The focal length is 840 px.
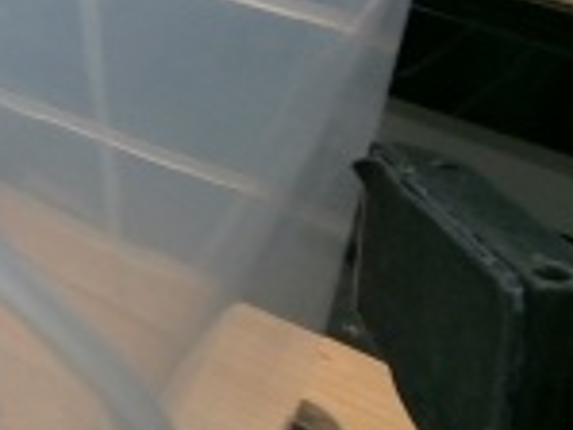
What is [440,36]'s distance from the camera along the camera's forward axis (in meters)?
1.874

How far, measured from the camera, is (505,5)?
1097mm

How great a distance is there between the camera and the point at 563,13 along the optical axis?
108.9 cm

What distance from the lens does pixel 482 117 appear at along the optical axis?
1984mm

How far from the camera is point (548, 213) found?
5.657 ft

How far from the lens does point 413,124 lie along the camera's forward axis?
173.2cm

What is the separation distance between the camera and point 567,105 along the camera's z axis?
1.983 meters

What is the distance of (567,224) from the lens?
1.726m

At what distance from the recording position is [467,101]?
6.431ft
